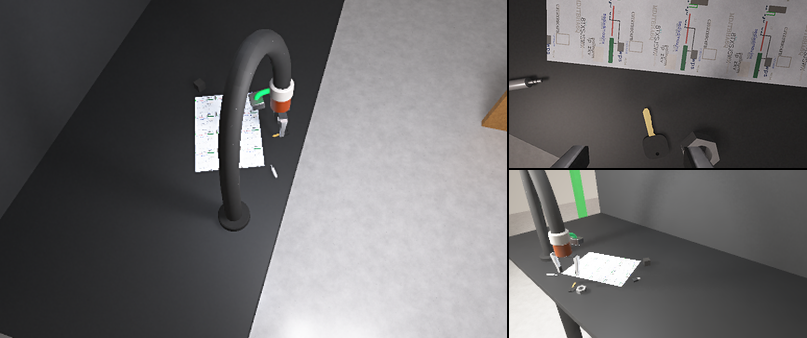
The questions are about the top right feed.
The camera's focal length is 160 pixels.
1. the nut at [704, 141] further than 9.3 centimeters from cam
Format: JSON
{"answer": true}
2. Is the plug at [516, 84] less than 30 centimeters away from where the picture was taken? Format: JSON
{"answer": true}
3. Quick check: how far is the key at [654, 140] from the plug at [516, 84] in centimetres? Format: JSON
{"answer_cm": 14.7}
4. How far does the camera sit from the key at [654, 140] in centimetres? Format: JSON
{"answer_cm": 16.5}
